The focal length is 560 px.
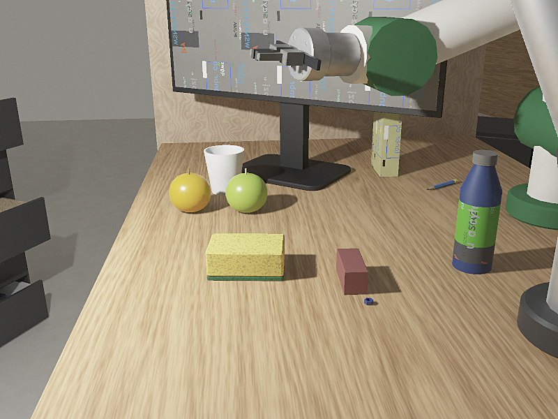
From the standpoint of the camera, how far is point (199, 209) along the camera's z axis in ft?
3.148

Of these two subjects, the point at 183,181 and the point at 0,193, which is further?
the point at 0,193

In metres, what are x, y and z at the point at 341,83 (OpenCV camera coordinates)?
(0.117, -0.236, 1.053)

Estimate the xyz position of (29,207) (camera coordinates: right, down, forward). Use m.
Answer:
(-0.775, -0.008, 1.749)

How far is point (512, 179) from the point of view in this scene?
112.6 cm

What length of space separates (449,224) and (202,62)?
0.631 metres

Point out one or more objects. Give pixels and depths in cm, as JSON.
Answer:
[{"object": "monitor", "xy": [230, 71], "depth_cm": 117.7}, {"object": "bottle", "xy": [478, 216], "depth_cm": 71.7}, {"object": "cup", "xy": [223, 165], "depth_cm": 102.1}, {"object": "box", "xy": [386, 143], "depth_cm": 112.5}]

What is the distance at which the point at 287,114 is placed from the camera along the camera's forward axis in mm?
1148

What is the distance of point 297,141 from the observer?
1154mm

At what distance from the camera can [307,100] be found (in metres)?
1.102

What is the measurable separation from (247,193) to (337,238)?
17.1 centimetres

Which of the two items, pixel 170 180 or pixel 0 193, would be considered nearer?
pixel 170 180

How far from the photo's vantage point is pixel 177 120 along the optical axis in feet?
4.643

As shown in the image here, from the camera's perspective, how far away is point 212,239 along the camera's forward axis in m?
0.760

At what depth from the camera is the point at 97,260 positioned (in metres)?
2.427

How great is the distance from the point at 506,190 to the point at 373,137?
289mm

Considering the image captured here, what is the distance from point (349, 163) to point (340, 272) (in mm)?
556
